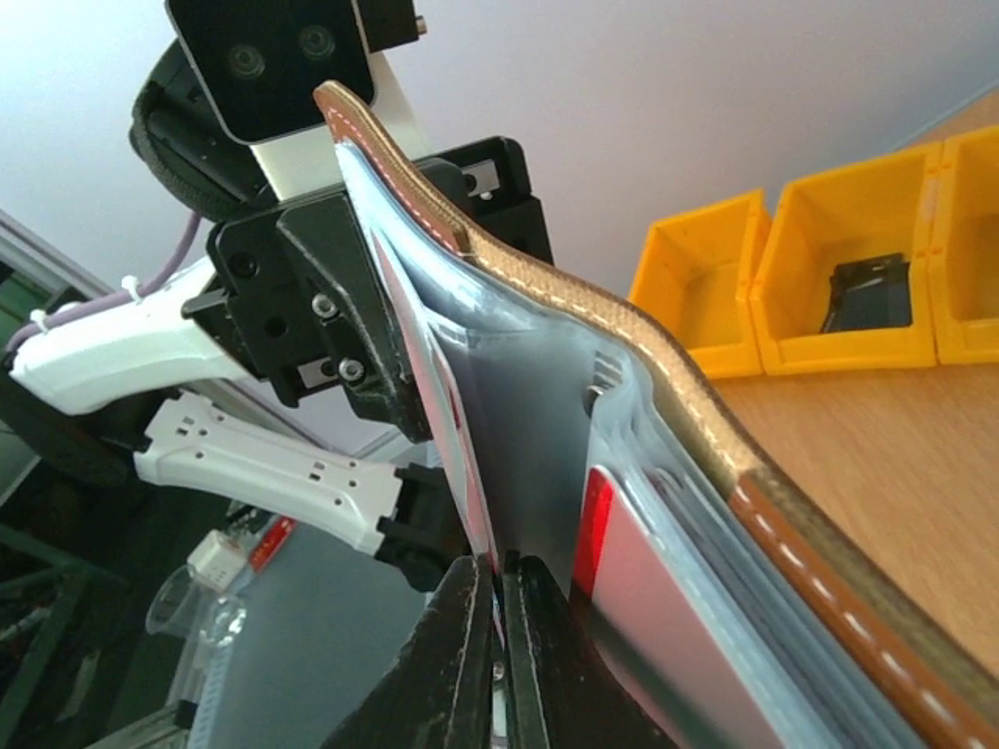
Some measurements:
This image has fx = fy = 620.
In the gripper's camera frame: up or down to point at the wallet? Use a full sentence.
For the fingers to point right at the wallet, the wrist-cam view says move up.

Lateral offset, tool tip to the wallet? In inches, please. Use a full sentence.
The horizontal offset in the image from the tool tip to the wallet is 0.7 inches to the right.

